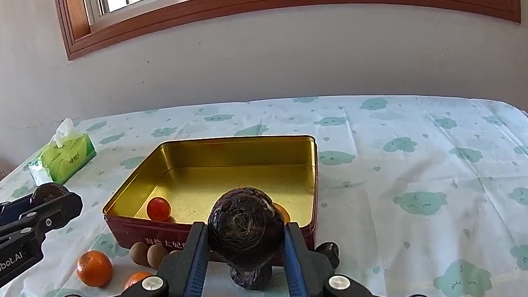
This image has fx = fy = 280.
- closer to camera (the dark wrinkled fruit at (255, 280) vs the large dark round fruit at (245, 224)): the large dark round fruit
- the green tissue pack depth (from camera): 494 mm
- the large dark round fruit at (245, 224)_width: 33 mm
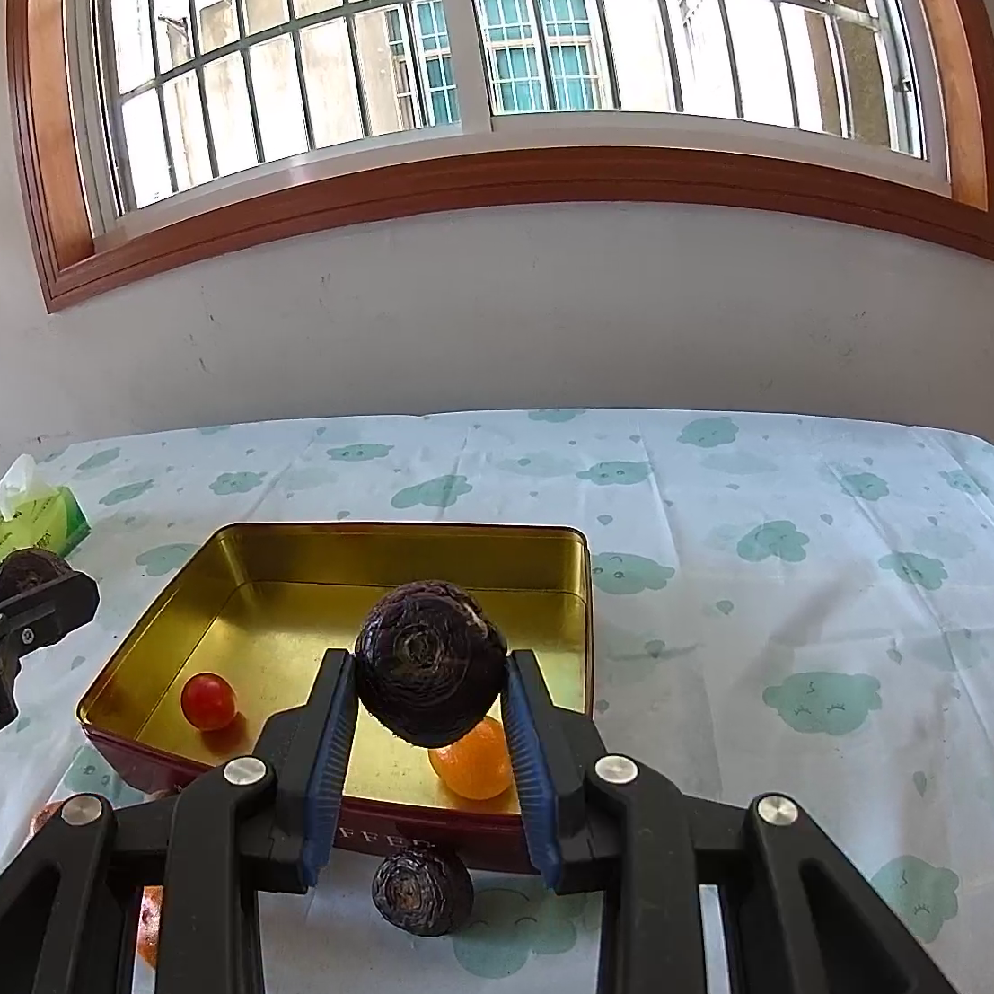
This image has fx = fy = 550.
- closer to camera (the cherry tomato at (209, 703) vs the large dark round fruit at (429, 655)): the large dark round fruit
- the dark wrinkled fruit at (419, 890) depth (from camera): 166 mm
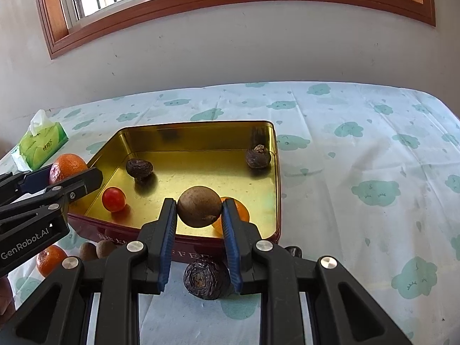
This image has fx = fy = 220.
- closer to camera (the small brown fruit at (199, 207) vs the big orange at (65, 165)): the small brown fruit
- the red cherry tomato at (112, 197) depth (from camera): 244 mm
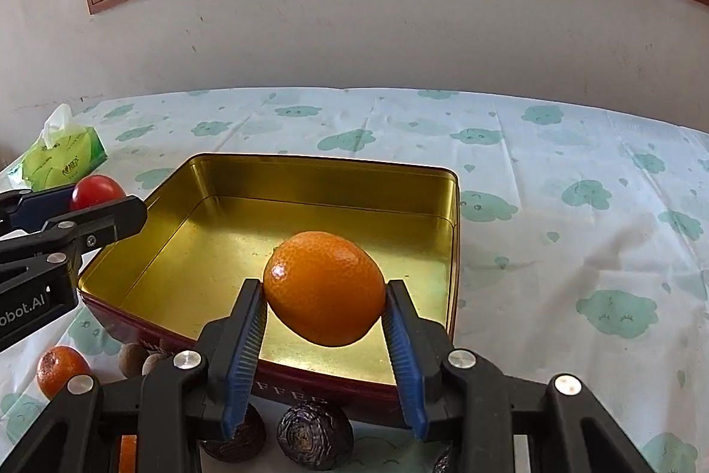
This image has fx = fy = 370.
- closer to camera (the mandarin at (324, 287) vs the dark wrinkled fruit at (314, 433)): the mandarin
